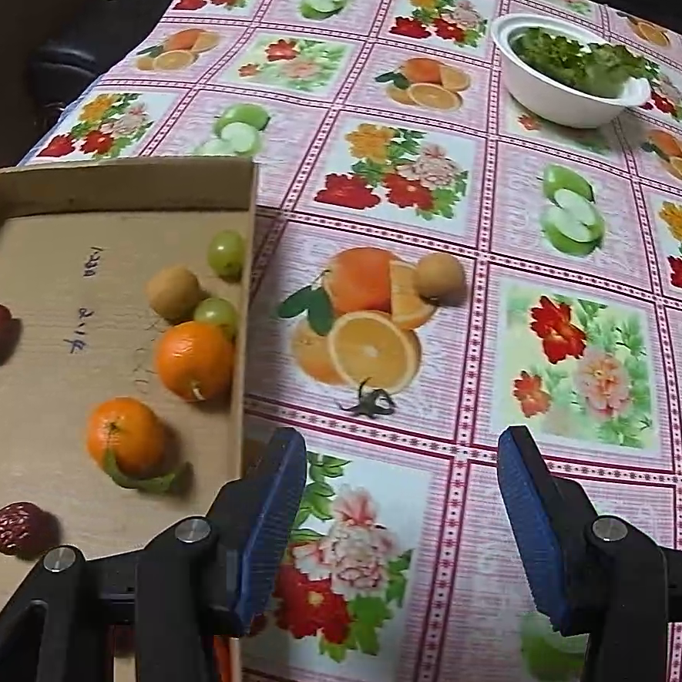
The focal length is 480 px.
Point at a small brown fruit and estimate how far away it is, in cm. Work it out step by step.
Location: (440, 276)
Opposite edges: (413, 278), (465, 278)
Size in pixels = 465 - 413 = 52 px
Physical size ≈ 2.7 cm
Distance = focal length · physical size / size in pixels = 480 · 2.7 / 52 = 24.9 cm
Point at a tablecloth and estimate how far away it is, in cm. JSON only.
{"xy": [579, 426], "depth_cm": 22.4}
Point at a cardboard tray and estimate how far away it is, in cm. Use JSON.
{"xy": [62, 180], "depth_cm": 23.3}
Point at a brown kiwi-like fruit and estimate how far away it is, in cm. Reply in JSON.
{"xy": [173, 291], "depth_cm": 21.1}
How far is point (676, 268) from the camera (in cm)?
29.8
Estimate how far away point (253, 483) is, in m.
0.090
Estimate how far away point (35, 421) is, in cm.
17.7
